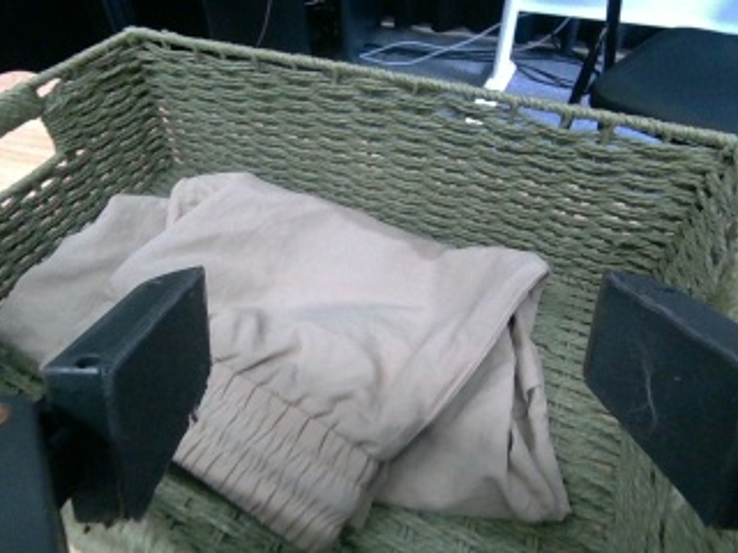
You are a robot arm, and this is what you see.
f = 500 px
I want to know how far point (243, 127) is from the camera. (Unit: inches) It's 14.1 inches away.
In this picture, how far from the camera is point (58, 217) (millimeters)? About 334 millimeters.
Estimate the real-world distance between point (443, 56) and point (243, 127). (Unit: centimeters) Roughly 176.2 centimeters in a straight line.
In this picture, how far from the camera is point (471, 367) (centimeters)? 23.0 centimeters from the camera.
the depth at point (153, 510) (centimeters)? Somewhere near 23.6 centimeters.
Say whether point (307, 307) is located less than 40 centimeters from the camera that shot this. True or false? true
